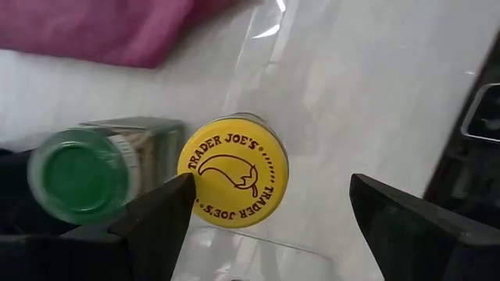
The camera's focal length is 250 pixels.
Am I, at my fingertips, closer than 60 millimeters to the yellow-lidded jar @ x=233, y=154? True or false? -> true
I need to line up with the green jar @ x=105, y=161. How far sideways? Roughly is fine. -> It's 0.07 meters left.
